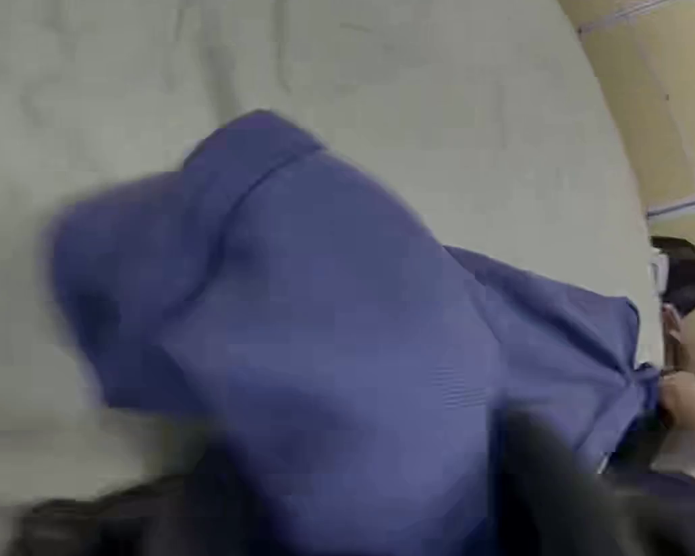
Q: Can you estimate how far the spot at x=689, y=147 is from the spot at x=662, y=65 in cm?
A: around 40.7 centimeters
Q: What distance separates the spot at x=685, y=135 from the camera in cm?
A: around 105.3 centimeters
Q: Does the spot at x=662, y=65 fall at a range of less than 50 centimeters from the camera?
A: no
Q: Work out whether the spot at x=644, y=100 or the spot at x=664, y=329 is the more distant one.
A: the spot at x=644, y=100
